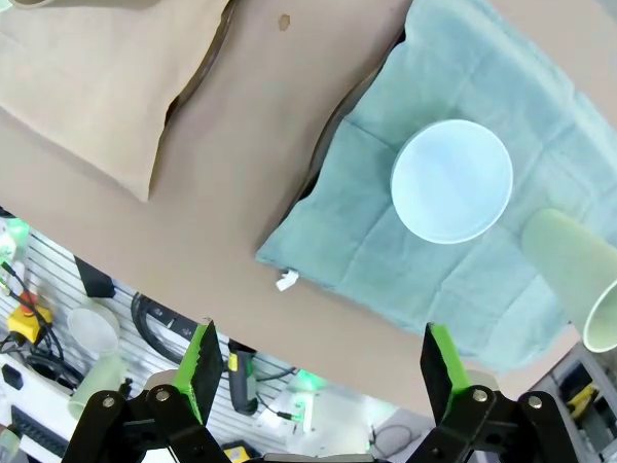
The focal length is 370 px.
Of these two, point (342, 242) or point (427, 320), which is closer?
point (342, 242)

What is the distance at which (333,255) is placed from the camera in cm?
38.7

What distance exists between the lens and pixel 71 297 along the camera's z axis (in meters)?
0.63

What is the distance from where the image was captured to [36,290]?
24.65 inches

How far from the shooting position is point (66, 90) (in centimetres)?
32.2

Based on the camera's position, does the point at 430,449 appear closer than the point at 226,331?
Yes

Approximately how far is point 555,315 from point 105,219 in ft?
1.92

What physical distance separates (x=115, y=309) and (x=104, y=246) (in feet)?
0.92

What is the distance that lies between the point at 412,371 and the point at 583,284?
0.946 ft

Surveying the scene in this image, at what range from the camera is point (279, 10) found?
0.30 meters

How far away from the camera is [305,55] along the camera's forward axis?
316 millimetres

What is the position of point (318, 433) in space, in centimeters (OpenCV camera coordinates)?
(1.7, 36.8, 61.2)

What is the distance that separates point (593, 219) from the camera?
368 millimetres

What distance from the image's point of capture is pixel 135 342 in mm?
667

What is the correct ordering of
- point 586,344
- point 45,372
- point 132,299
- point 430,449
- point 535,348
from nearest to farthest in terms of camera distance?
point 430,449
point 586,344
point 535,348
point 132,299
point 45,372

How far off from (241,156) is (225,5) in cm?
14.9

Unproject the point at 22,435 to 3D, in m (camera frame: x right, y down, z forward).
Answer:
(-0.914, 0.639, 0.797)
